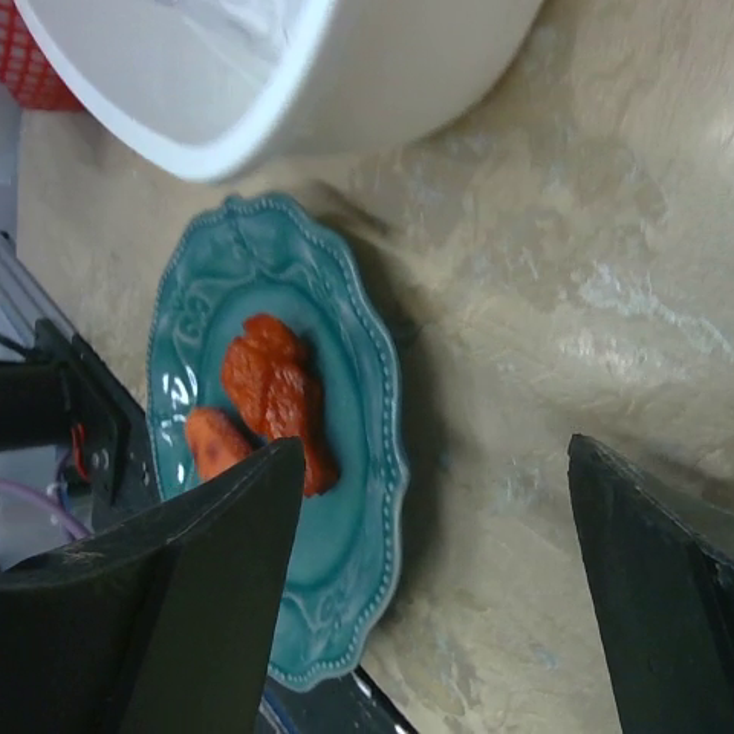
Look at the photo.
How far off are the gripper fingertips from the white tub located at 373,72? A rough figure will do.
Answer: About 9 cm.
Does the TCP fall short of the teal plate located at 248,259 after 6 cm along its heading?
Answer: Yep.
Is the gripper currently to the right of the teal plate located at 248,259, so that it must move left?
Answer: Yep.
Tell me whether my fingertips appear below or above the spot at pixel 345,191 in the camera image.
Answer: Below.
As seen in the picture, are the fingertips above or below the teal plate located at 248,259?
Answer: Below.
